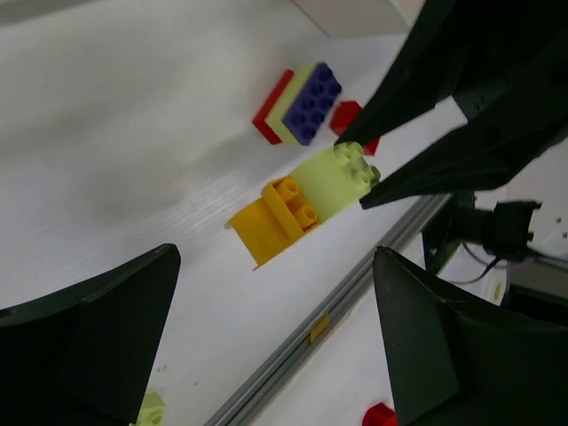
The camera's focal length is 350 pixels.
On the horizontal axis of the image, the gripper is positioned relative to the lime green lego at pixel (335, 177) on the left.
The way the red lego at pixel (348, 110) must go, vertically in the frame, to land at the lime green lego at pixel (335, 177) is down.
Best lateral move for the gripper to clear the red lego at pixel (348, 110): left.
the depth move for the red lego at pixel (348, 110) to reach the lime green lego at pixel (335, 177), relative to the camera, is closer
